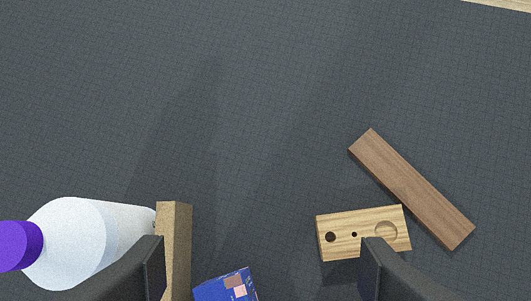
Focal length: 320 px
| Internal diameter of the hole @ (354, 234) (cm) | 0.5 |
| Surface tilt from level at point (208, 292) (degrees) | 0 |
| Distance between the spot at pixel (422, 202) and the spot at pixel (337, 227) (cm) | 9.5 |
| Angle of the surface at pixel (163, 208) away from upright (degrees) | 90 |
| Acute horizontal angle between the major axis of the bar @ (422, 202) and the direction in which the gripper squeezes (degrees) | 48 |
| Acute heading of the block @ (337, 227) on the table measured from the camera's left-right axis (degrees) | 8 |
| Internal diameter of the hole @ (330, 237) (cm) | 1.1 |
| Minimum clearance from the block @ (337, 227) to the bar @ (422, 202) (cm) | 0.7 |
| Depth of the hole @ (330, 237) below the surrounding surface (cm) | 1.7 |
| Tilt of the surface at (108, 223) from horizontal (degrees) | 90 |
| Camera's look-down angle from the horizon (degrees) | 76 |
